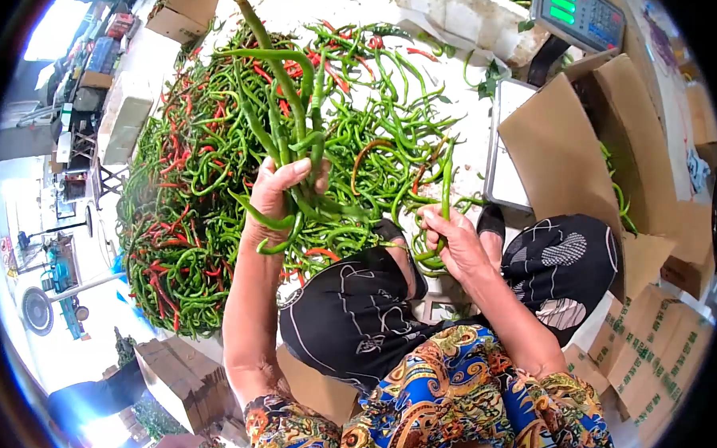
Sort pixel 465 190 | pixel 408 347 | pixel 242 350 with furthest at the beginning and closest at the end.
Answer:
pixel 465 190
pixel 408 347
pixel 242 350

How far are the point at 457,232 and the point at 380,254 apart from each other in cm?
23.1

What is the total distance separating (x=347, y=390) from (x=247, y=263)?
47.3 cm

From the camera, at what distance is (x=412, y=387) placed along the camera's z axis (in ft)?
0.84

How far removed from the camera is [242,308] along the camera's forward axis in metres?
0.28

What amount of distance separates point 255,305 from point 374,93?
608 millimetres

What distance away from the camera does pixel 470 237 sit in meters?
0.31

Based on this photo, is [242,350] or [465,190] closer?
[242,350]

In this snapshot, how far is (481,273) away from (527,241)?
0.556ft

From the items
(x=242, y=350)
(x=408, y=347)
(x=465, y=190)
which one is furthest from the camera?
(x=465, y=190)

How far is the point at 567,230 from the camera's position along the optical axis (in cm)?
24.0

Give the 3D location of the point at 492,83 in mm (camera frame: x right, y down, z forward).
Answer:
(337, -354, 472)

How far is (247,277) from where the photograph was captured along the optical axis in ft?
0.92

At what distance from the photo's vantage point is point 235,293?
11.04 inches

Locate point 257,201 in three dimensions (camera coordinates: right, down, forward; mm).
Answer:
(-120, -26, 271)

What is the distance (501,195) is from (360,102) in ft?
1.49

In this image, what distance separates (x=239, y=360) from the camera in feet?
0.87

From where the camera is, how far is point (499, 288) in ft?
0.97

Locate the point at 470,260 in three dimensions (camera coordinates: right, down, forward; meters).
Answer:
(0.153, 0.050, 0.307)

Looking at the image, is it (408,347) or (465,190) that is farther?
(465,190)

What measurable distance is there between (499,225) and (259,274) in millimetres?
561

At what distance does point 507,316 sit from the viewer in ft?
0.95
